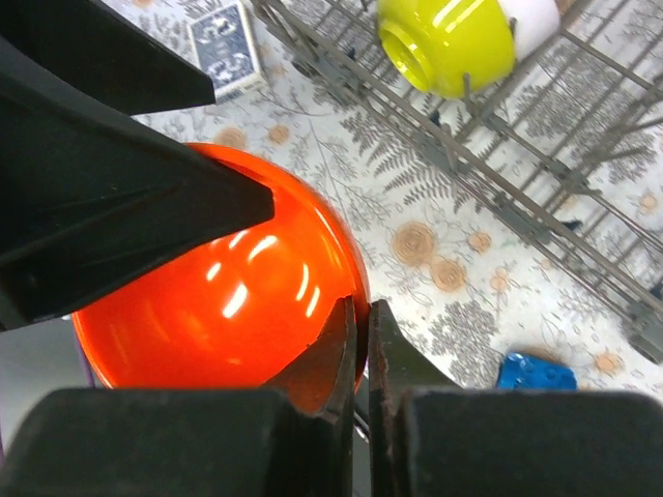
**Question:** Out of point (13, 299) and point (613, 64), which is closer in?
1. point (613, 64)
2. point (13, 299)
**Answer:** 2

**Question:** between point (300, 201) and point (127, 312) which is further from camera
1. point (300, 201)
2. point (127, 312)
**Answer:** 2

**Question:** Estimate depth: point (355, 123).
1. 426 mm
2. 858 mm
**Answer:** 1

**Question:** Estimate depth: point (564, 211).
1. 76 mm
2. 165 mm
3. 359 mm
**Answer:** 3

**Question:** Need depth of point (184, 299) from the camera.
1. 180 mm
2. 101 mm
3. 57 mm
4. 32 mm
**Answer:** 1

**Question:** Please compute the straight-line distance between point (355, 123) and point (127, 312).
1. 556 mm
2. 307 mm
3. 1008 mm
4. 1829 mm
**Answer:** 2

